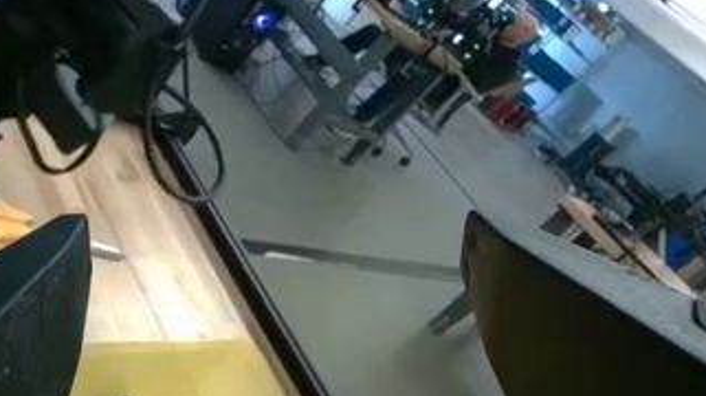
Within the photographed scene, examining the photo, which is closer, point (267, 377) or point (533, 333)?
point (533, 333)

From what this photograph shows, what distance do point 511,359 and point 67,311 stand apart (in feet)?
0.19

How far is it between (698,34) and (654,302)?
5750mm

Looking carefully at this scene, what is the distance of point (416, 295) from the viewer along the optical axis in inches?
137.27

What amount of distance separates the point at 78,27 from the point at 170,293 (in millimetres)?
314

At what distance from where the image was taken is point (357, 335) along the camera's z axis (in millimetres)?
2790

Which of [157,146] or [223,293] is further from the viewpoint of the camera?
[157,146]

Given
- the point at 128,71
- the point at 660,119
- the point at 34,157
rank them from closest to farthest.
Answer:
the point at 128,71
the point at 34,157
the point at 660,119

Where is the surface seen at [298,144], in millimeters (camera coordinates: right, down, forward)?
(-295, -282, 3726)

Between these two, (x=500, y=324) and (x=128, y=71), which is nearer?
(x=500, y=324)

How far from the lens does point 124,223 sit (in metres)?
0.67

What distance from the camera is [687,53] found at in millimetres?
5252

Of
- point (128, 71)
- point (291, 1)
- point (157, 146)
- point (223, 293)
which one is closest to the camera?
point (128, 71)

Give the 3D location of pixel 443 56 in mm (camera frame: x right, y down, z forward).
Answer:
(450, -738, 3792)

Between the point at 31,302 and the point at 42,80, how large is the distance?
422 mm

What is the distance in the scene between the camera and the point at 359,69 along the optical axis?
144.00 inches

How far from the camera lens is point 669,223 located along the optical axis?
11.537ft

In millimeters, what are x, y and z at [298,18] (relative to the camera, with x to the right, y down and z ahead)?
(-289, -928, 3662)

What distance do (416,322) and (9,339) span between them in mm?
3264

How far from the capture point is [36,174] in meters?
0.62

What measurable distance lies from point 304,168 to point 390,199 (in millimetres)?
776

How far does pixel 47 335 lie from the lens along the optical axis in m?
0.08

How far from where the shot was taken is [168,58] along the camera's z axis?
0.41m
